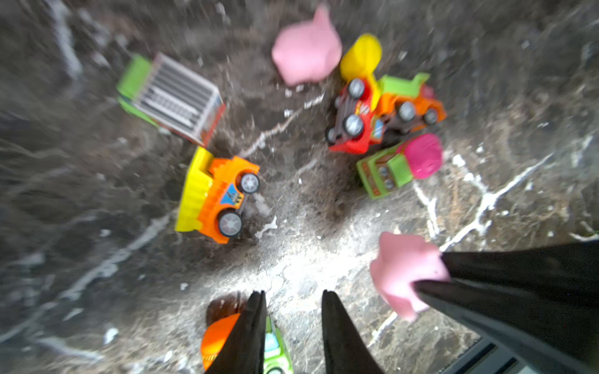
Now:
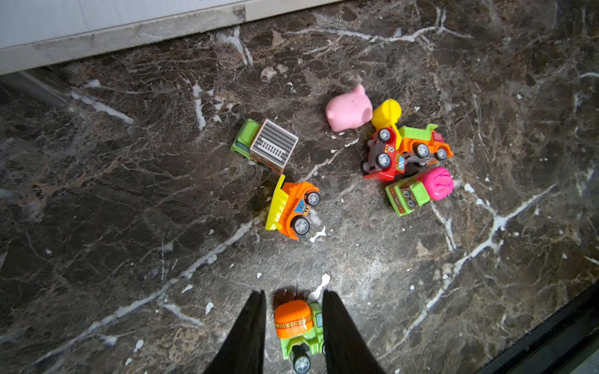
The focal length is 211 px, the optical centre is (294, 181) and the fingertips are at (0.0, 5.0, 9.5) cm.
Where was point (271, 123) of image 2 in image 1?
[173, 65]
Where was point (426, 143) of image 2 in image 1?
[413, 100]
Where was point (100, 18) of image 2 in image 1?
out of view
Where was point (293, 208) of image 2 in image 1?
[219, 197]
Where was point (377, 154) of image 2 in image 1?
[345, 116]
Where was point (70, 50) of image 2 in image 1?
out of view
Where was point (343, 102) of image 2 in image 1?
[297, 37]
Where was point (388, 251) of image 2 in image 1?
[358, 242]
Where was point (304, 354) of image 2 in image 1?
out of view
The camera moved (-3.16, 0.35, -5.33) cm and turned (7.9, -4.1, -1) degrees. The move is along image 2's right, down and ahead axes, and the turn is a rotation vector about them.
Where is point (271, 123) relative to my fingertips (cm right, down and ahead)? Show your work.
Match in image 1: (173, 65)
Lens distortion: small
Corrected for the turn = (173, 65) rotated by (-7.9, 4.1, 1) degrees = (200, 102)
Shift in x = 200 - 271 = -71 px
Pixels from centre = 200 - 294 = -94 px
Depth = (focal length * move right - pixels from centre * move ahead) / shift = (211 * (-3.16) - (-94) * (-5.33)) / (-71) = (-666.76 - 501.02) / (-71) = -1167.78 / (-71) = 16.4 cm
Right of the camera: about -1.8 cm
Down from the camera: about -4.3 cm
From the fingertips = (right, down, depth) - fingertips = (-1.8, -4.3, 16.4) - (0.0, 5.0, 9.5) = (-1.8, -9.3, 6.9) cm
Would closing now pinch that exact spot? no
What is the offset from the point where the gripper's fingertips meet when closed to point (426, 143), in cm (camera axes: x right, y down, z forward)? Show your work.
Match in image 1: (413, 100)
Lens distortion: small, but non-square pixels can throw off triangulation
Depth: about 19.9 cm
Right of the camera: about 12.6 cm
Down from the camera: about -3.4 cm
From the fingertips = (right, down, depth) - fingertips = (12.6, -3.4, 19.9) - (0.0, 5.0, 9.5) = (12.6, -8.4, 10.4) cm
Would closing now pinch that exact spot? no
